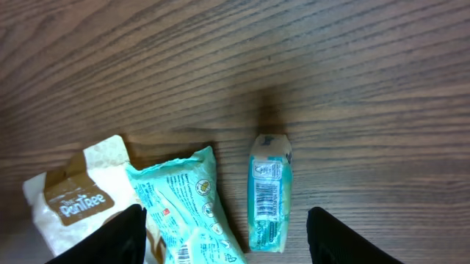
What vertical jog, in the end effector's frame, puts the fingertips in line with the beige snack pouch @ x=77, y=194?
Down: 8.6 centimetres
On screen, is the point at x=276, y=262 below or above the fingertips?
Below
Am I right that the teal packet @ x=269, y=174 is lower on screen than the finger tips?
No
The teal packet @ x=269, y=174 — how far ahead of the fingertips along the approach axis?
5.2 centimetres
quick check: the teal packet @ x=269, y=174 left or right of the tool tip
Right
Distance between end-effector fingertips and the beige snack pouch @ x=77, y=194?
21.4 centimetres
